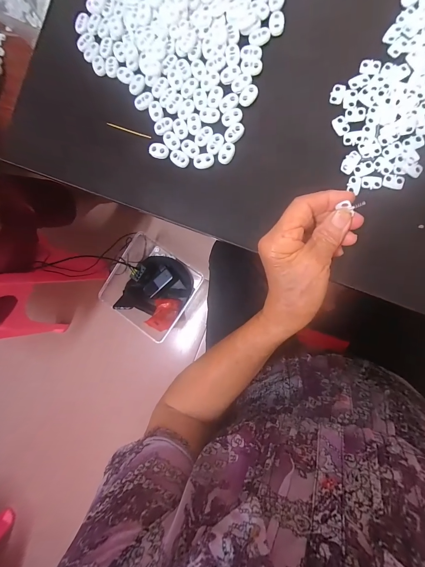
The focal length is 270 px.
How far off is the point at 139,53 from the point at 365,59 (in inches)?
9.38

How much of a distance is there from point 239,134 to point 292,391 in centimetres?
30.9

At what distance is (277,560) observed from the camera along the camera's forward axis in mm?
166

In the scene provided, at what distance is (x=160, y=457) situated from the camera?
25.4cm

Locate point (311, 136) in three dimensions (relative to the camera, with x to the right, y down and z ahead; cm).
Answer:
(10.2, -15.1, 27.3)

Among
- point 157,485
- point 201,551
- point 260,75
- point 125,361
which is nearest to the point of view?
point 201,551

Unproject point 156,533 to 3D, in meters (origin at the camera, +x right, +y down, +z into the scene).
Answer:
(-0.040, 0.178, 0.189)

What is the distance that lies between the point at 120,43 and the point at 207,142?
0.16m

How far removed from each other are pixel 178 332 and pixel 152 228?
0.63 metres

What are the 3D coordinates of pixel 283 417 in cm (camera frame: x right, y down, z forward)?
(7.5, 14.1, 27.9)

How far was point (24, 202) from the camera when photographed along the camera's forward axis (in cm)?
66.0

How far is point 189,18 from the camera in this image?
0.28m

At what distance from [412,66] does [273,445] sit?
15.11 inches

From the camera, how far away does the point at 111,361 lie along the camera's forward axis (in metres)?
1.75

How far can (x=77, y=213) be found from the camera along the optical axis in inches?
32.21

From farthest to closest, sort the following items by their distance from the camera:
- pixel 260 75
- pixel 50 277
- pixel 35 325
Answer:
pixel 35 325
pixel 50 277
pixel 260 75

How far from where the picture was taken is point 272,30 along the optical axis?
27.7 cm

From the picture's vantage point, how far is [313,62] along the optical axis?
0.899 ft

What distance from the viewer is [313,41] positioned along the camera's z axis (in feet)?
0.90

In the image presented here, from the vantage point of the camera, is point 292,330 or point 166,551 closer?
point 166,551

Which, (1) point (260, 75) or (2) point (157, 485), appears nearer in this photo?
(2) point (157, 485)

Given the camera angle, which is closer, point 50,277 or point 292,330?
point 292,330

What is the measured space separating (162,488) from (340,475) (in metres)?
0.15
